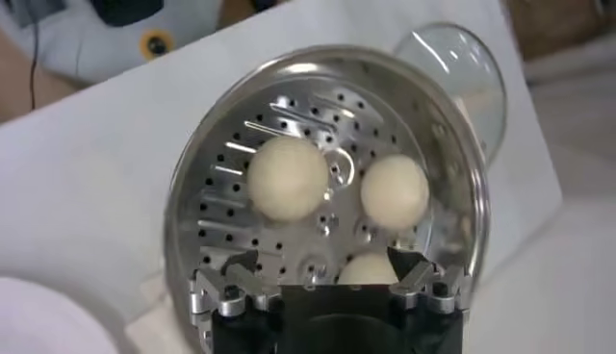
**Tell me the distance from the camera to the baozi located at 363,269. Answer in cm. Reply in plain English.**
Close to 31.3 centimetres.

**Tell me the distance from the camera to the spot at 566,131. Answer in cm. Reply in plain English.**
Close to 97.9 centimetres.

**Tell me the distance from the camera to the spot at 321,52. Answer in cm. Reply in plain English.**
Close to 24.7 centimetres.

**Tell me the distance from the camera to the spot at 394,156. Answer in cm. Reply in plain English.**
Close to 33.2 centimetres.

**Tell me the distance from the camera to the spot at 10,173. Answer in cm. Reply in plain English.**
Close to 34.7 centimetres.

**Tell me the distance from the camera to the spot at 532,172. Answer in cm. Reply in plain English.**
Close to 66.0 centimetres.

